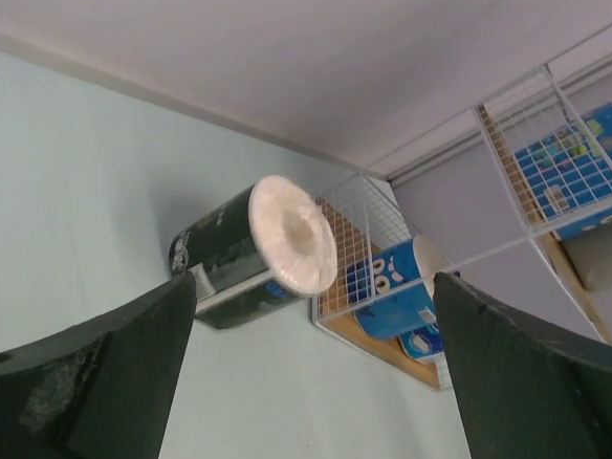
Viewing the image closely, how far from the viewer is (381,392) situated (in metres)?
0.509

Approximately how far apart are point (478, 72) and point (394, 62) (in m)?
0.183

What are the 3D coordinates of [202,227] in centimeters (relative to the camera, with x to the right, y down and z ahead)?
(-8.0, -0.1, 32.1)

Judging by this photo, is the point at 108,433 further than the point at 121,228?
No

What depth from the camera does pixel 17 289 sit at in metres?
0.242

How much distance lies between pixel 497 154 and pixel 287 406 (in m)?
0.311

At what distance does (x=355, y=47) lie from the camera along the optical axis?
0.461 m

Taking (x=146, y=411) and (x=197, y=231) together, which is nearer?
(x=146, y=411)

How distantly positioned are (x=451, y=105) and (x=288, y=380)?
528mm

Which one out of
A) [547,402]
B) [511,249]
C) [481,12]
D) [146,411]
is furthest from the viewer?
[511,249]

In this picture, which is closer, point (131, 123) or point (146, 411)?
point (146, 411)

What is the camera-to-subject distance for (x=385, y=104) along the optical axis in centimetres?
59.9

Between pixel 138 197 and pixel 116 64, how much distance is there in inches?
5.08

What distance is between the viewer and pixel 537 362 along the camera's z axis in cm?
7.5

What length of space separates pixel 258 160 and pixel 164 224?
0.623ft

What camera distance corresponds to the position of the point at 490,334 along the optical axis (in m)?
0.095

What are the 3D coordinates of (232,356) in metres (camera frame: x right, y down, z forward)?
(-0.062, 0.108, 0.347)

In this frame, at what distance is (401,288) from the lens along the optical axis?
0.458 meters

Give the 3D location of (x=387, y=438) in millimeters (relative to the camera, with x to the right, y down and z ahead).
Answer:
(96, 247, 475)

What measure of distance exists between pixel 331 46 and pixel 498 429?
1.414 ft

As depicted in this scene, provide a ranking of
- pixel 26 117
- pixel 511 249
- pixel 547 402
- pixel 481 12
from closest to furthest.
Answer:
1. pixel 547 402
2. pixel 26 117
3. pixel 481 12
4. pixel 511 249

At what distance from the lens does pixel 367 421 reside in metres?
0.459

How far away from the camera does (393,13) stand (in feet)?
1.416
